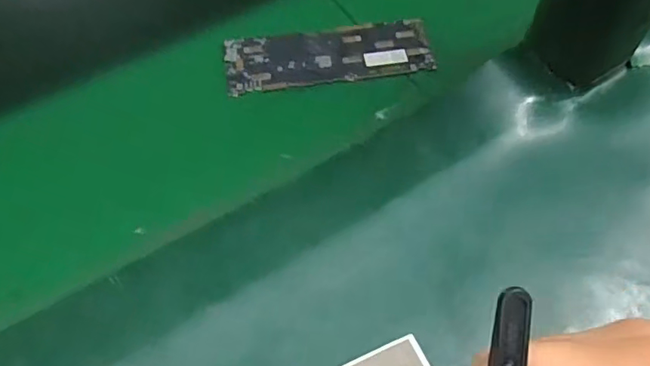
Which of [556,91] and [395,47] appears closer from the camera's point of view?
[556,91]

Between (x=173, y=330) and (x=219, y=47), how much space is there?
0.569 ft

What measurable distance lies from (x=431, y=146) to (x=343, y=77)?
7.1cm

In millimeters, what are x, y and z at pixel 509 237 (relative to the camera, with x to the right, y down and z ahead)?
(91, 27, 268)

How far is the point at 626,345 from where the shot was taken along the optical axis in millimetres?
158

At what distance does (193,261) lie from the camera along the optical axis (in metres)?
0.252

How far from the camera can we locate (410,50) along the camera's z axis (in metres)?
0.328

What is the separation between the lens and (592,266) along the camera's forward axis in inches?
10.30

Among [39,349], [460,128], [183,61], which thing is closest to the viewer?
[39,349]

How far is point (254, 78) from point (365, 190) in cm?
10.1

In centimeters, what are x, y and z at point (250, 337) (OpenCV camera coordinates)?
(-3.3, 6.9, 23.8)

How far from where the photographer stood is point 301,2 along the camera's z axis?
1.179 feet

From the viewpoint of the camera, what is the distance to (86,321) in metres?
0.237

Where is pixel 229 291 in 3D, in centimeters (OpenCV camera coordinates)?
(-4.4, 5.0, 24.8)

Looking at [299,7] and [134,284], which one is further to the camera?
[299,7]

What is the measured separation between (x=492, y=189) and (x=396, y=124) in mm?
60

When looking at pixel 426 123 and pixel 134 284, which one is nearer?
pixel 134 284

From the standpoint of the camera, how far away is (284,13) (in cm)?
35.1

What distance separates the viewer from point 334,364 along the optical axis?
22.9cm

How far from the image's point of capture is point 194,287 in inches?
9.77

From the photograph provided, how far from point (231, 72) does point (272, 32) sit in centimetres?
4.2

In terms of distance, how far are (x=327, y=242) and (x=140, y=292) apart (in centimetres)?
8.9

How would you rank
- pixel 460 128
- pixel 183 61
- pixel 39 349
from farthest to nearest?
pixel 183 61 → pixel 460 128 → pixel 39 349
